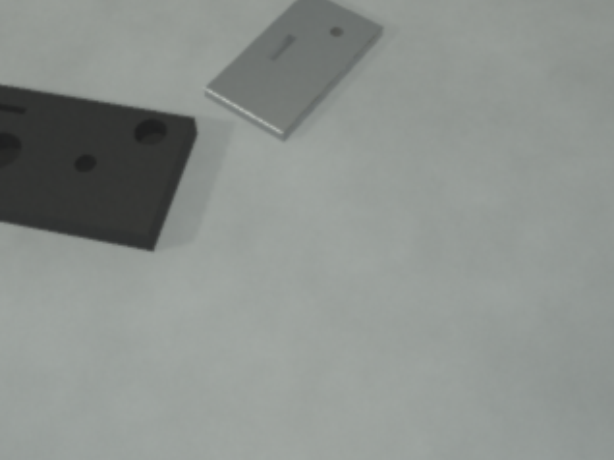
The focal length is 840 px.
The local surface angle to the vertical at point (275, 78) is 90 degrees.
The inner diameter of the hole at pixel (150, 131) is 2 cm.
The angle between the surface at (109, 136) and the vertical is 90 degrees.
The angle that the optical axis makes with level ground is 59 degrees.
